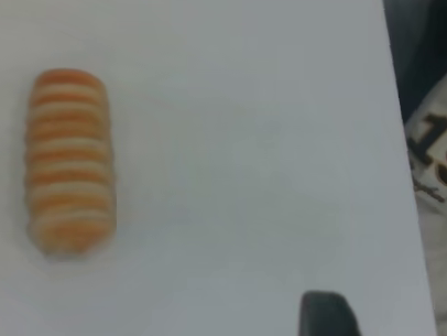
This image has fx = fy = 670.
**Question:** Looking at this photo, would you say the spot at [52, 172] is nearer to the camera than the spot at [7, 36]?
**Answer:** yes

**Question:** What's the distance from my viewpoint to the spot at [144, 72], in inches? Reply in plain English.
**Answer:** Looking through the camera, the spot at [144, 72] is about 22.1 in away.

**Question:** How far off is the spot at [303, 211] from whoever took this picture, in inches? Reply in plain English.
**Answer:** The range from the camera to the spot at [303, 211] is 21.2 in.

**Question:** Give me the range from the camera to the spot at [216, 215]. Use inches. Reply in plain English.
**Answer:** The estimated depth of the spot at [216, 215] from the camera is 20.3 in.

